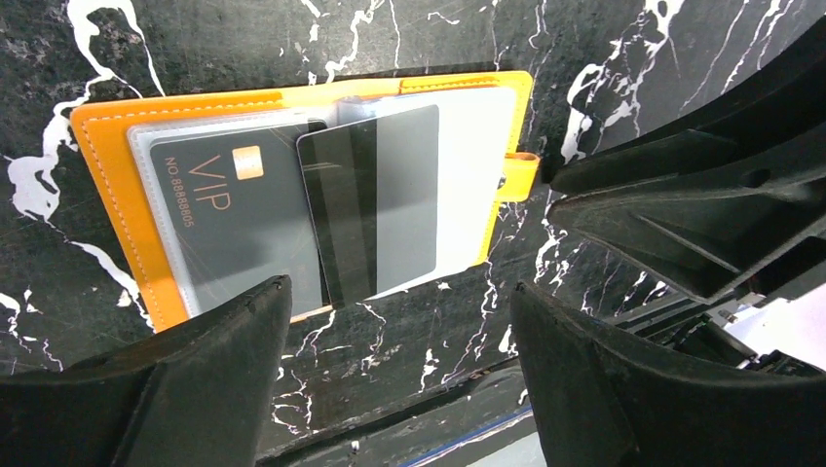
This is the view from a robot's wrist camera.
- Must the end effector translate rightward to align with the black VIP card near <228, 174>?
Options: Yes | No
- No
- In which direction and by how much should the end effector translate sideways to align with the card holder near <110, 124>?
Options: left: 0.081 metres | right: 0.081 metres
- left: 0.081 metres
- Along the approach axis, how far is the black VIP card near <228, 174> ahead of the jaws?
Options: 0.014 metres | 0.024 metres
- 0.024 metres
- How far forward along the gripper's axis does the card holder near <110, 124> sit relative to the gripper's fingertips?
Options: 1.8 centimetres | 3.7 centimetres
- 1.8 centimetres
